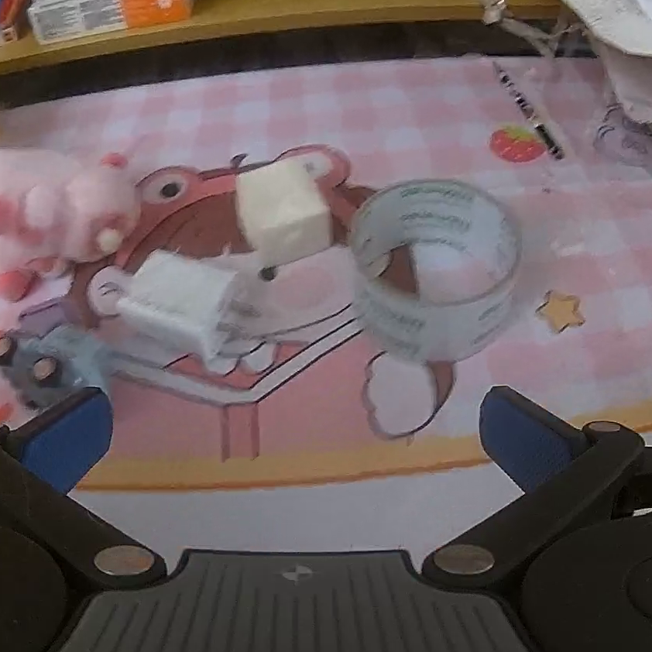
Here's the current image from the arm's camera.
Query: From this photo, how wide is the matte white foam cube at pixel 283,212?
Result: Approximately 1.8 inches.
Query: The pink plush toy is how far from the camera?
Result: Estimated at 11.1 inches.
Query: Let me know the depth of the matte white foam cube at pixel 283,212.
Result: It's about 11.9 inches away.
